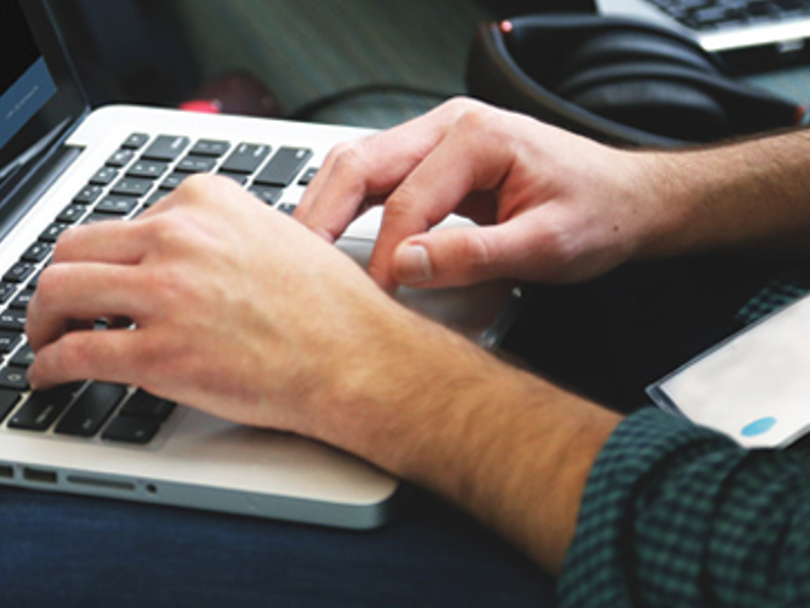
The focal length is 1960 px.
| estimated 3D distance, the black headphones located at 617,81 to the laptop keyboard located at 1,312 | 13.9 inches |
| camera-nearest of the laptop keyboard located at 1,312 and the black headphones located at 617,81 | the laptop keyboard |
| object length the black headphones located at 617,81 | 6.9 inches |
